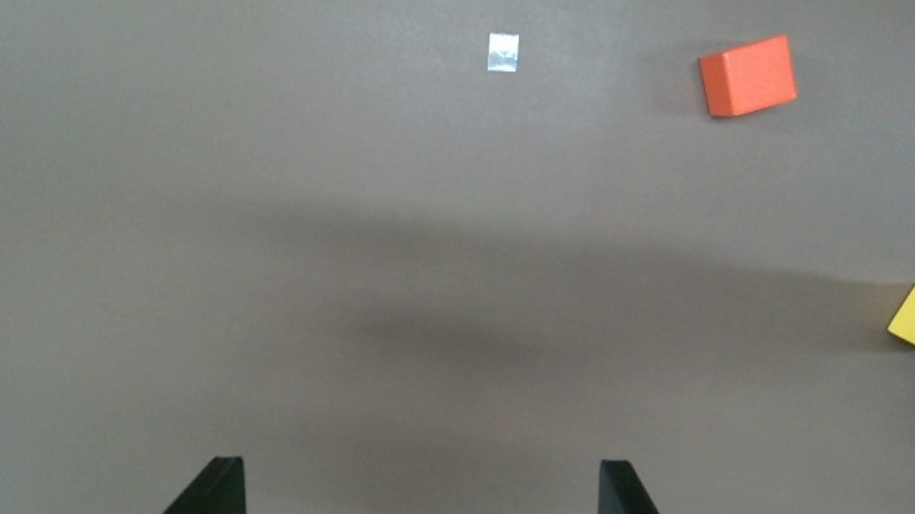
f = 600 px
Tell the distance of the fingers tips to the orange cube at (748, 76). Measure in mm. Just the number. 412
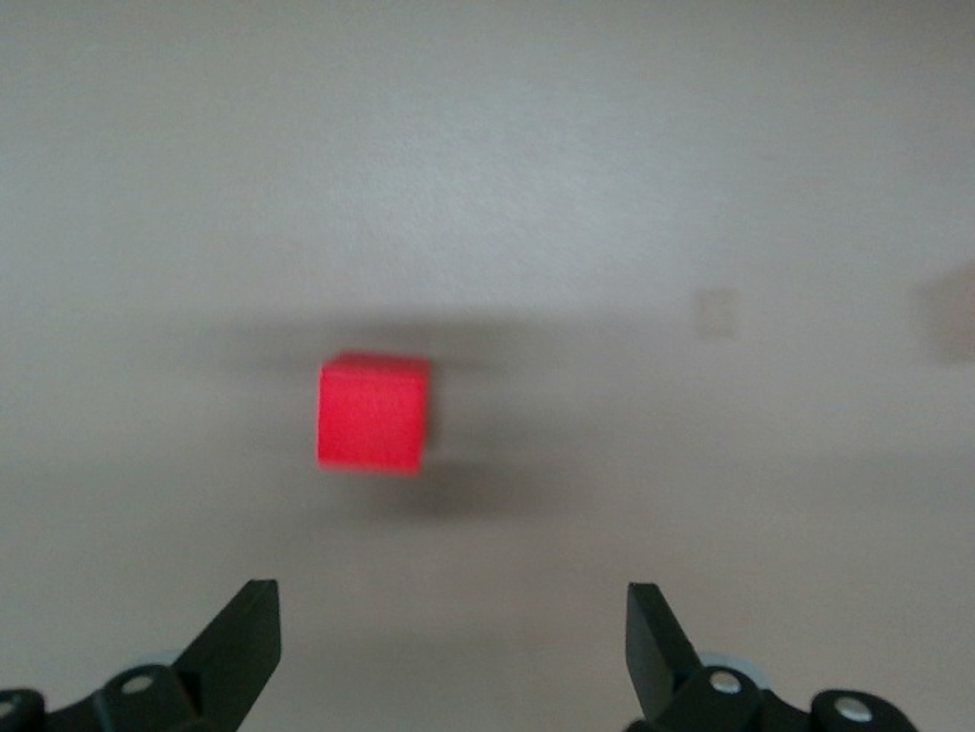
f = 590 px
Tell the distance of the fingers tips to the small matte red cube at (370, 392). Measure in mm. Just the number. 136
